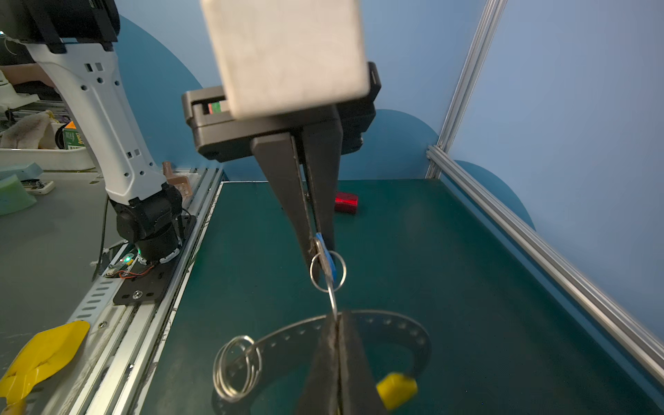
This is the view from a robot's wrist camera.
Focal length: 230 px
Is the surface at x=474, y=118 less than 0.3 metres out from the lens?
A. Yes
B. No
B. No
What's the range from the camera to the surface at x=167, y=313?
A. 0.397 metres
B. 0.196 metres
A. 0.397 metres
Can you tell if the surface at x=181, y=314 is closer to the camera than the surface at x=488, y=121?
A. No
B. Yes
B. Yes
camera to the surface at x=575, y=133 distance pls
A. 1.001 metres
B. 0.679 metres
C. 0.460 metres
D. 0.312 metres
C. 0.460 metres
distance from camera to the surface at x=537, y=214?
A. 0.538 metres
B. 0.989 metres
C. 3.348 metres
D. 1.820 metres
A. 0.538 metres
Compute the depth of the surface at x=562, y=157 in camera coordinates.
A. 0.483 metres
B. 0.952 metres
A. 0.483 metres
